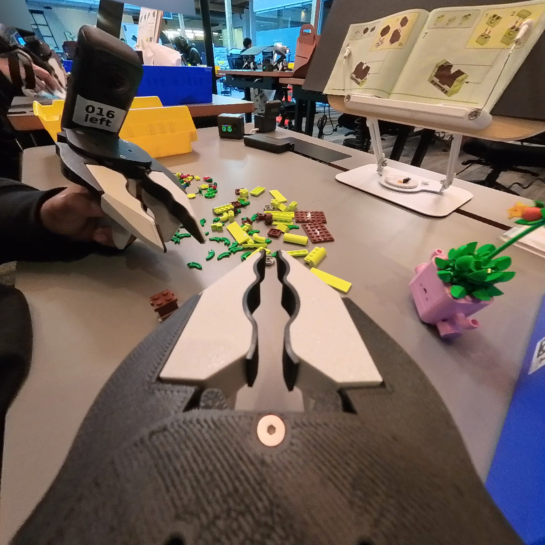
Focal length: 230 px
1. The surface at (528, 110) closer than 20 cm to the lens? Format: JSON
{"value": false}
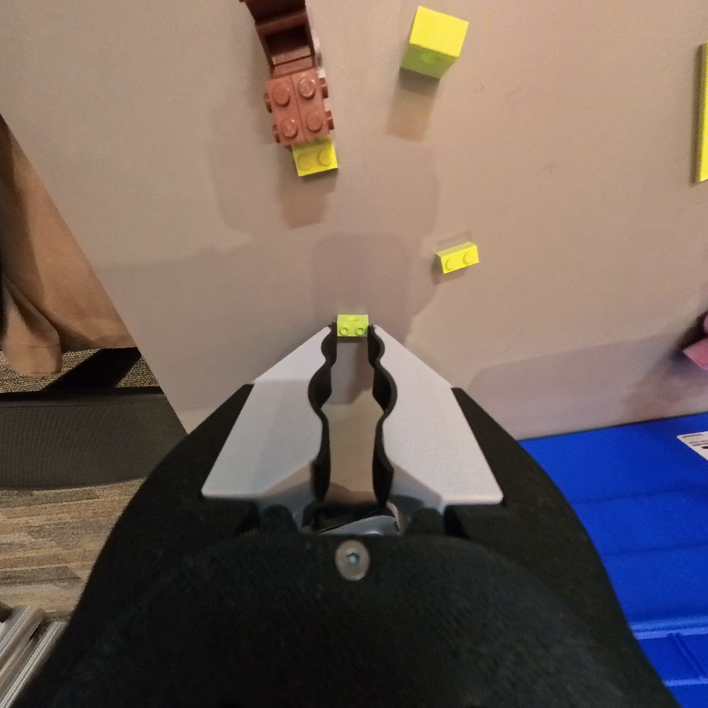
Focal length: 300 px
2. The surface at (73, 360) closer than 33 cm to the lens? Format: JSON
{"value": false}
